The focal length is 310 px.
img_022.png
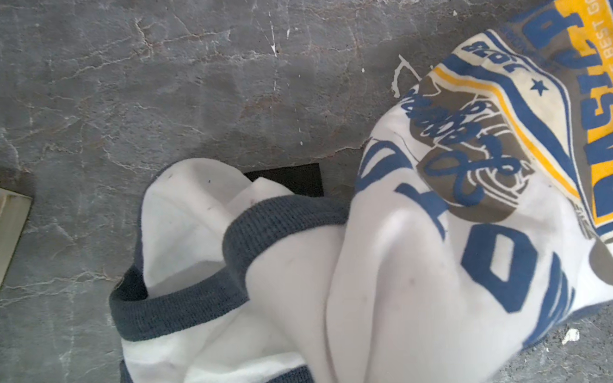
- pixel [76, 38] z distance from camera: 19.5 cm
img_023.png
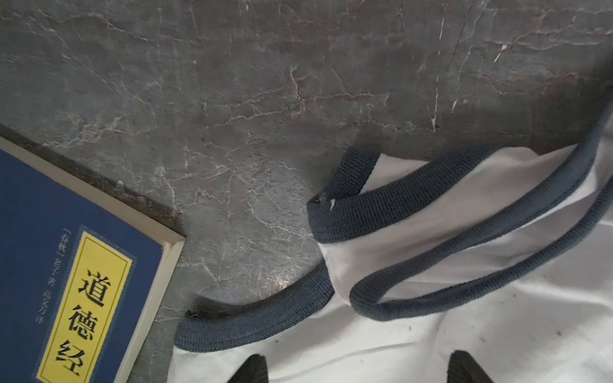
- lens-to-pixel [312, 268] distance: 17.5 cm
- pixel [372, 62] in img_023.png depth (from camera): 15.2 cm
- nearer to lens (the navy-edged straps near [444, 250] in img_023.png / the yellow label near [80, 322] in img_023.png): The navy-edged straps
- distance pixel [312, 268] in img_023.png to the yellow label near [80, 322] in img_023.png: 12.8 cm
